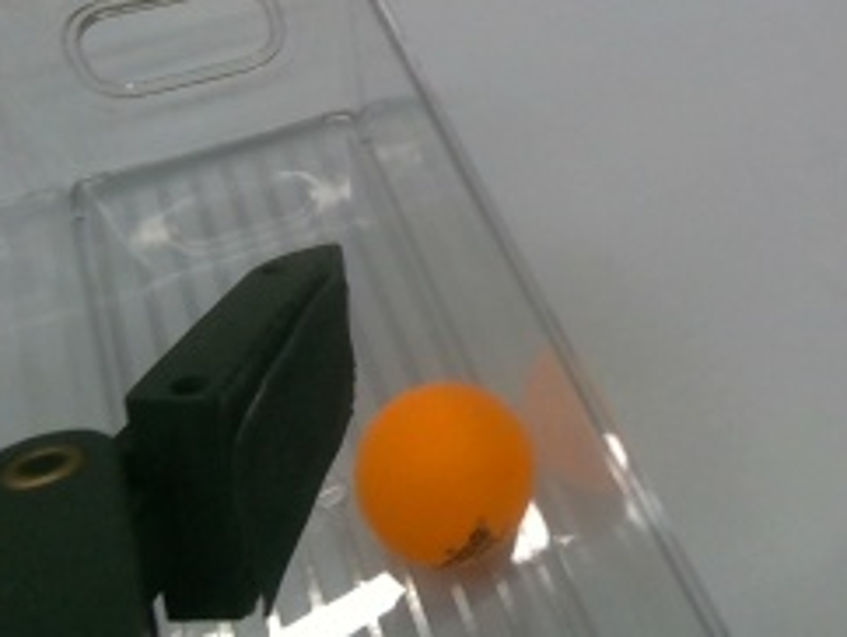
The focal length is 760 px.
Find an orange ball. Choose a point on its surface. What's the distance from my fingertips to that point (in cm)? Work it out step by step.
Where the fingertips would meet: at (597, 295), depth: about 11.4 cm
Orange ball: at (446, 446), depth: about 16.3 cm
Ahead = object depth - fingertip depth = 16.3 - 11.4 = 4.9 cm
Right of the fingertips: about -2.8 cm
Down from the fingertips: about 3.6 cm
Total distance = sqrt(ahead^2 + right^2 + down^2) = sqrt(4.9^2 + (-2.8)^2 + 3.6^2) = 6.7 cm
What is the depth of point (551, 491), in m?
0.195
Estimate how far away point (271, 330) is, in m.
0.078
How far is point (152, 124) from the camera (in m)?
0.232
